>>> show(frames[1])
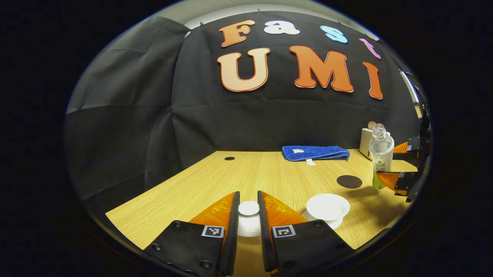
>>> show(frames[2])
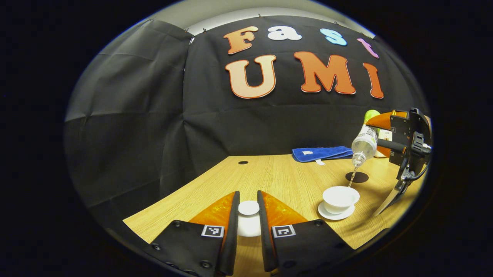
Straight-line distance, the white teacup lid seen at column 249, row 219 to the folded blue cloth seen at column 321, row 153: 26.7 inches.
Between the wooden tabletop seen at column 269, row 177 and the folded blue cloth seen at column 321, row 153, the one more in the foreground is the wooden tabletop.
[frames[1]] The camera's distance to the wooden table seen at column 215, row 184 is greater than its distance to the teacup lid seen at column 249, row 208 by 11.2 inches.
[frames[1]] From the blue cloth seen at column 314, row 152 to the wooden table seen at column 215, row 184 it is 20.9 inches.
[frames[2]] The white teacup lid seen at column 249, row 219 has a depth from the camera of 3.6 inches.
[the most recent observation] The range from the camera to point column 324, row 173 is 17.0 inches.
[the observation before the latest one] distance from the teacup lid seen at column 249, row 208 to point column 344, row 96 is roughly 29.9 inches
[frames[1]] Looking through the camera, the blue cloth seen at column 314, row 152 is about 23.4 inches away.
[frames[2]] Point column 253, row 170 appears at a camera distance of 23.2 inches.
